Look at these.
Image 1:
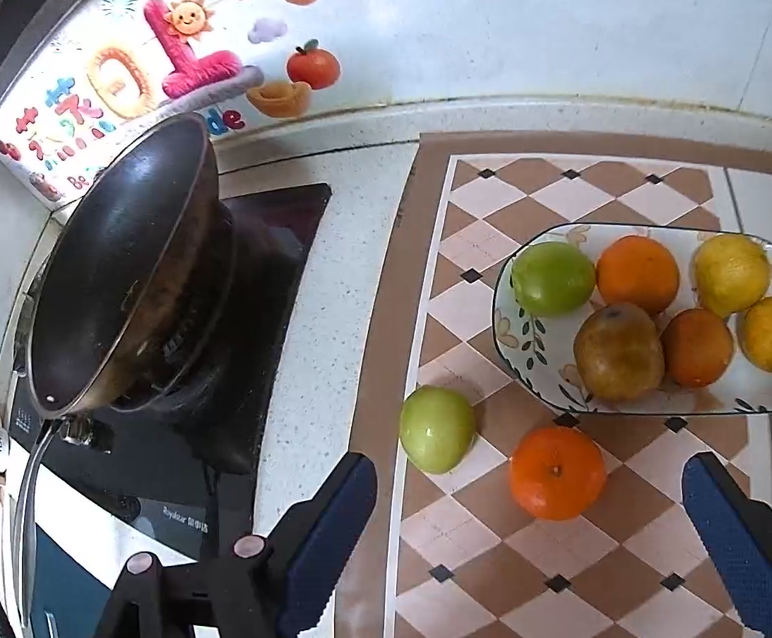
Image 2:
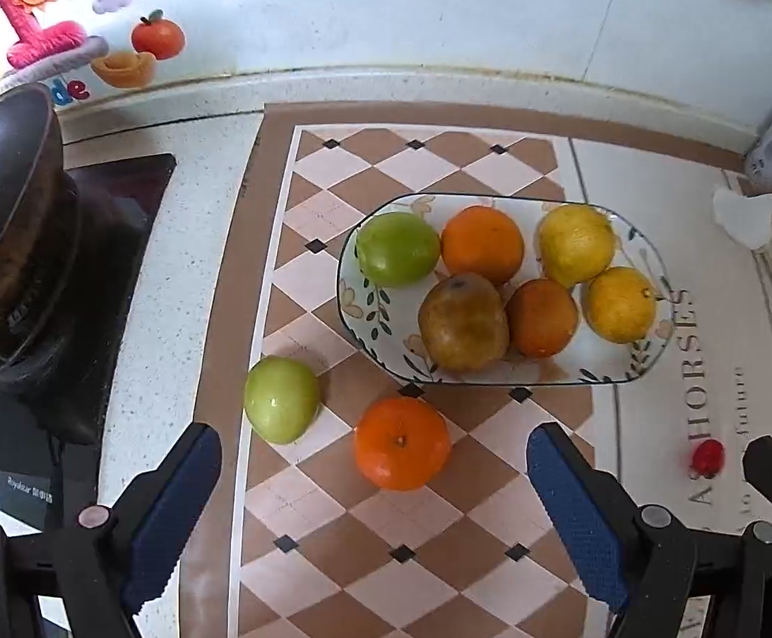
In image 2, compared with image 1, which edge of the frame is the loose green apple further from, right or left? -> right
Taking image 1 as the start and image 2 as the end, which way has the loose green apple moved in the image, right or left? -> left
